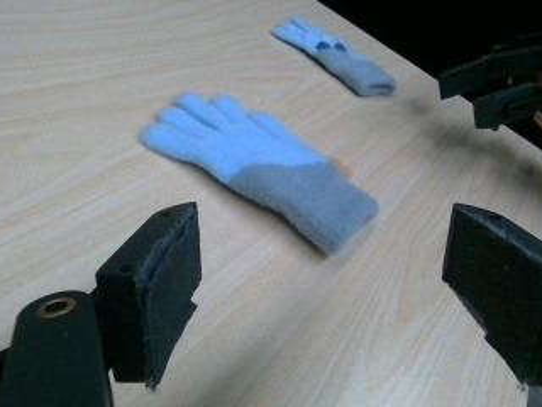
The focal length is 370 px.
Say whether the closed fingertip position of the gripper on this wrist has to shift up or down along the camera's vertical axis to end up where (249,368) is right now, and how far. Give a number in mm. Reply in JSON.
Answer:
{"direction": "down", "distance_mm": 55}

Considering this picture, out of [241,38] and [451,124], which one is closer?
[241,38]

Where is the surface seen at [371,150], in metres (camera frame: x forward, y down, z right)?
(0.278, -0.041, 0.078)

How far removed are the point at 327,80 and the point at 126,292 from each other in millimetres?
306

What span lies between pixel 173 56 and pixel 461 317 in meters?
0.255

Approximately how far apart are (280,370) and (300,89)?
0.230 metres

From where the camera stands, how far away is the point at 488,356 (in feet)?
0.589

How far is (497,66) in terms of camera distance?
30.2cm

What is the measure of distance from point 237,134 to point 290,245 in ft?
0.246

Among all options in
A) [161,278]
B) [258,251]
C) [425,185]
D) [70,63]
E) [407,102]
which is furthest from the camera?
[407,102]

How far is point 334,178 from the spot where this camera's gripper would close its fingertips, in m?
0.105

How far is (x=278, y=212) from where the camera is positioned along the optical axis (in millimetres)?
200

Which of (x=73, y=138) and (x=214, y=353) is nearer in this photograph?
(x=214, y=353)

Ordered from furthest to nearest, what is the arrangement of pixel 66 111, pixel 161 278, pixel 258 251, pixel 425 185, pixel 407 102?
pixel 407 102, pixel 425 185, pixel 66 111, pixel 258 251, pixel 161 278

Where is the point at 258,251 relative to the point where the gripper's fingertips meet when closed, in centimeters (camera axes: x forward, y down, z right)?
(6.5, 1.6, -2.2)

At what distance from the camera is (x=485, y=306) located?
0.266 ft

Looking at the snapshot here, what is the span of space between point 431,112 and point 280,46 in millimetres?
166

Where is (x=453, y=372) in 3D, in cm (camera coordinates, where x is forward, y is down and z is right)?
(16.7, 7.9, 8.6)

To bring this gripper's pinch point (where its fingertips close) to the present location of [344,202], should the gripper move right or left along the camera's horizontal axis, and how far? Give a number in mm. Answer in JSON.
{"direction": "right", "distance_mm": 24}

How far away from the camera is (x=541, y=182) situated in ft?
1.134

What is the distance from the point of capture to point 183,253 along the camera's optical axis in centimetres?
8.8

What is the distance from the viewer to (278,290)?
0.548ft

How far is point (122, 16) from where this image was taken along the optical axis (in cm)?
28.7

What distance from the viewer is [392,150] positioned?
28.9 cm

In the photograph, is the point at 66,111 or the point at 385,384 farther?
the point at 66,111

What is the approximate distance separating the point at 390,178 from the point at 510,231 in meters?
0.187

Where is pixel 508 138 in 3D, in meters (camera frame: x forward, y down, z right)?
(0.397, -0.074, 0.268)
